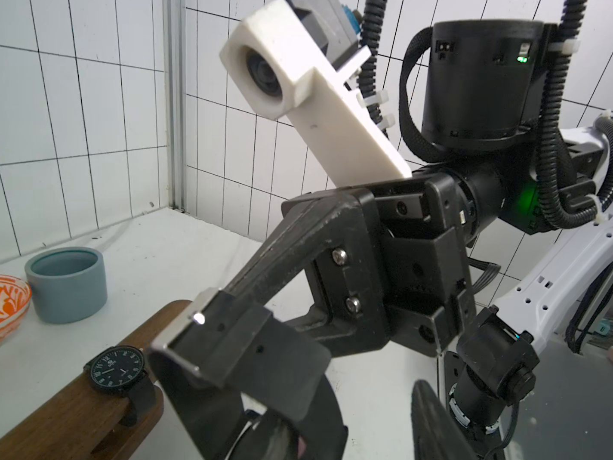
[request] Length of the straight line joining point (113, 187) and point (537, 216) (millimetres)? Just the number.
[reply] 778
[request] Taking 200 mm as the threshold, is point (422, 8) beyond it from the camera? True or false?
[reply] True
[request] Depth comparison between point (303, 59) and point (583, 252): which is farther?
[reply] point (583, 252)
